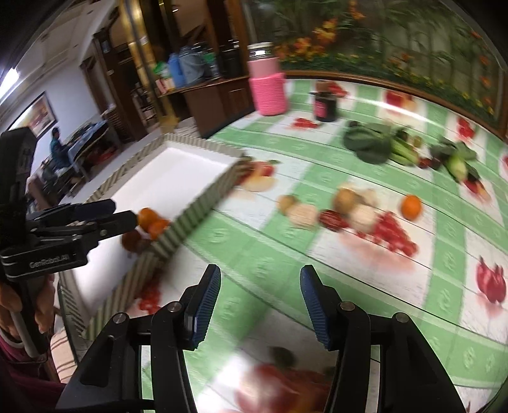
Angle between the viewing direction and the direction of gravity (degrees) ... 45
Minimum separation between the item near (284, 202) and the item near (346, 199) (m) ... 0.039
